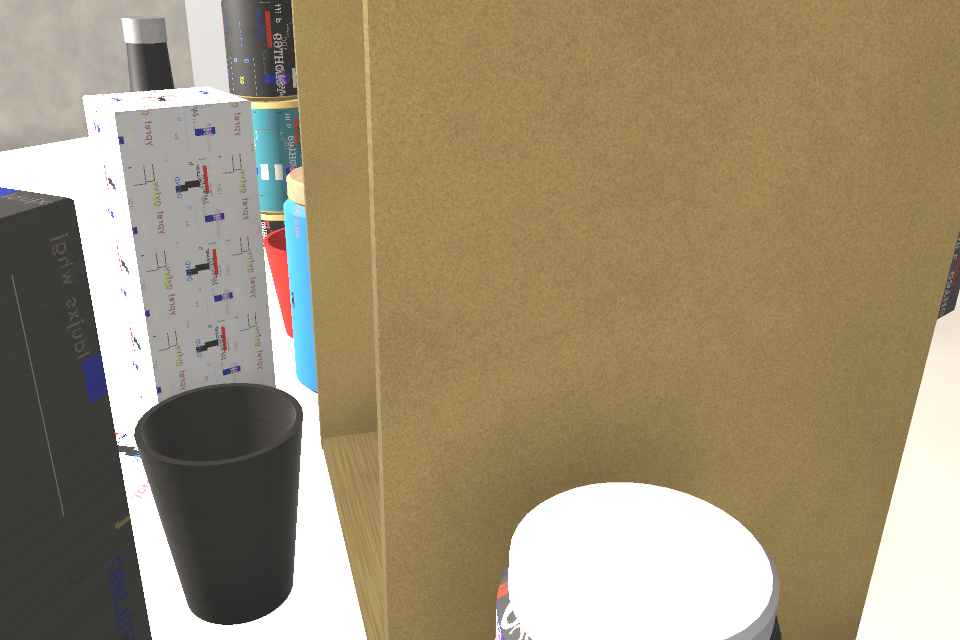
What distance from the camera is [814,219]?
0.281m

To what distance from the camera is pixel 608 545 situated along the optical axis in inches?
9.65

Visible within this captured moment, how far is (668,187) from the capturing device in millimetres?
261

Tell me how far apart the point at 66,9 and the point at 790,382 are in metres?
1.300

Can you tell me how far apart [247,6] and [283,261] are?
29.0cm

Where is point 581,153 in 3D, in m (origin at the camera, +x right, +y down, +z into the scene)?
(0.030, -0.049, 0.248)

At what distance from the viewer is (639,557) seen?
0.240 m

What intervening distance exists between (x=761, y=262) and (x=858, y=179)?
0.042 m

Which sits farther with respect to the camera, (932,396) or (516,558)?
(932,396)

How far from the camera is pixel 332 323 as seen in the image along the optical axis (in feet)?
1.597

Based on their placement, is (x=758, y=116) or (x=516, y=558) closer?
(x=516, y=558)

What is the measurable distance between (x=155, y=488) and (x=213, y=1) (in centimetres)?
319.8

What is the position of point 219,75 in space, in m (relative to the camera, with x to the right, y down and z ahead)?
(-1.005, -0.943, 3.271)

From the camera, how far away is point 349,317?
1.602 ft

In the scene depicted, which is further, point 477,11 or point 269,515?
point 269,515

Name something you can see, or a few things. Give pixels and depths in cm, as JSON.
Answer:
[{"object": "cup", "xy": [228, 499], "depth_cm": 34.7}]

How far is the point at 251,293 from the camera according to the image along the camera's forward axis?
0.544 meters

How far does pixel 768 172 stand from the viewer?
0.882 feet
